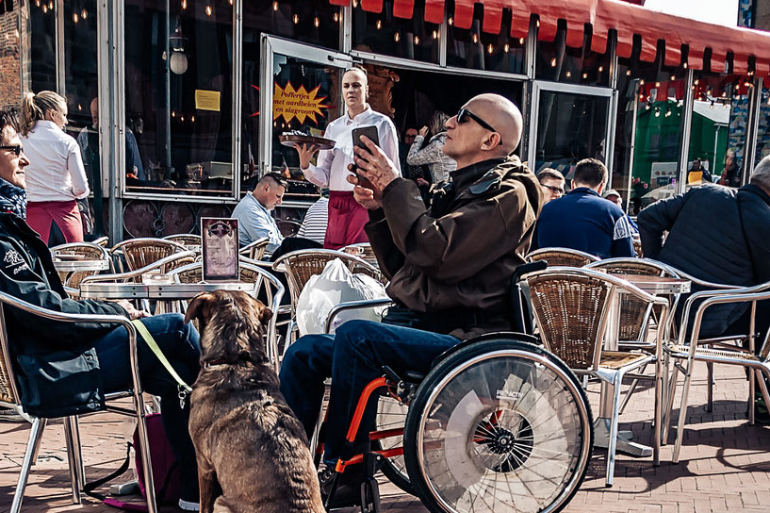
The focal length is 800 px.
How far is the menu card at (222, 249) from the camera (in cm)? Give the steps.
Edges: (219, 217), (219, 280)
Real size: about 30.3 cm
Size in pixels = 280 - 217 = 63 px
Depth = focal length * real size / size in pixels = 800 * 30.3 / 63 = 384.8 cm
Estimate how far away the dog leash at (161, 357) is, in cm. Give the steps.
Edges: (136, 319), (185, 403)
Real size: about 40.8 cm
Size in pixels = sqrt((185 - 136)^2 + (403 - 319)^2) = 97 px
Depth = focal length * real size / size in pixels = 800 * 40.8 / 97 = 336.5 cm
